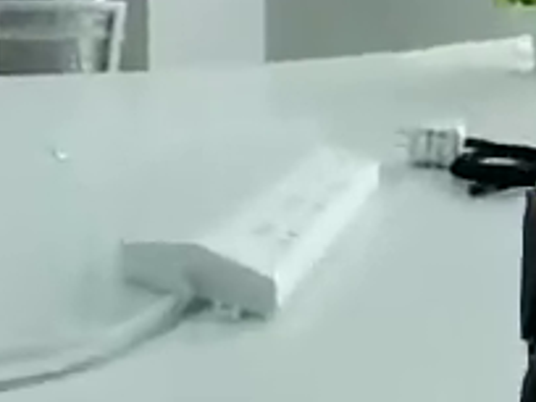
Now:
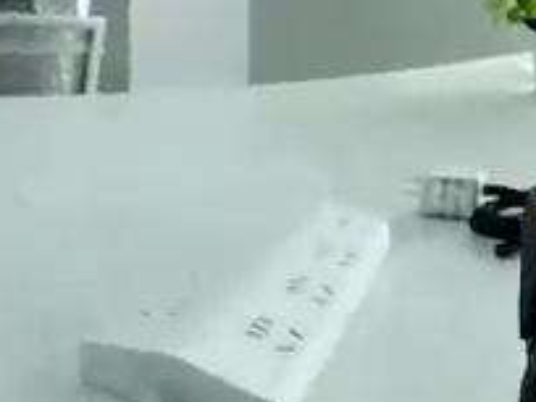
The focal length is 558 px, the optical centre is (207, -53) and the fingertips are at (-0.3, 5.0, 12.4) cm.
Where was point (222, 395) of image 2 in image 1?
[232, 274]
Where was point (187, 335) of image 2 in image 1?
[203, 231]
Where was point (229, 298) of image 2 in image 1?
[239, 209]
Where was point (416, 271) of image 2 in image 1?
[400, 203]
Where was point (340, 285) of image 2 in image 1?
[333, 203]
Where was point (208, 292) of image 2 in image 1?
[222, 205]
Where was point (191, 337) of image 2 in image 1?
[206, 233]
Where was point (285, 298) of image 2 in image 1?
[285, 210]
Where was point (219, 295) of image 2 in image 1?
[230, 207]
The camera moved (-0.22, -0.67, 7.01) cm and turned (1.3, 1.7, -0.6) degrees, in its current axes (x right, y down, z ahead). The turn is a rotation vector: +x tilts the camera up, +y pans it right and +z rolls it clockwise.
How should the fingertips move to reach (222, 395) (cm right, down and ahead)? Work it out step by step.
Same point in image 1: (232, 274)
Lens distortion: too large to triangulate
Estimated depth ≈ 15.7 cm
Right of the camera ≈ 0.6 cm
Down from the camera ≈ 16.6 cm
From the fingertips = (right, down, depth) - fingertips = (0.6, 16.6, 15.7) - (-0.3, 5.0, 12.4) = (0.9, 11.6, 3.3) cm
Between the fingers? no
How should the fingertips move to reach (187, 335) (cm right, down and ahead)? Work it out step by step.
Same point in image 1: (203, 231)
Lens distortion: too large to triangulate
Estimated depth ≈ 19.1 cm
Right of the camera ≈ -0.8 cm
Down from the camera ≈ 16.1 cm
From the fingertips = (right, down, depth) - fingertips = (-0.8, 16.1, 19.1) - (-0.3, 5.0, 12.4) = (-0.5, 11.1, 6.7) cm
Between the fingers? no
